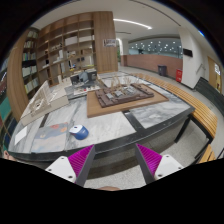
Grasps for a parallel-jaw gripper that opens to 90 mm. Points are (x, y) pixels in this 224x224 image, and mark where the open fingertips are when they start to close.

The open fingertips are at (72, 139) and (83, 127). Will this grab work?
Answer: Yes

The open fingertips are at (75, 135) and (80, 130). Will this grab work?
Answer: No

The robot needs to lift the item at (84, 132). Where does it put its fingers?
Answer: [[78, 141], [88, 129]]

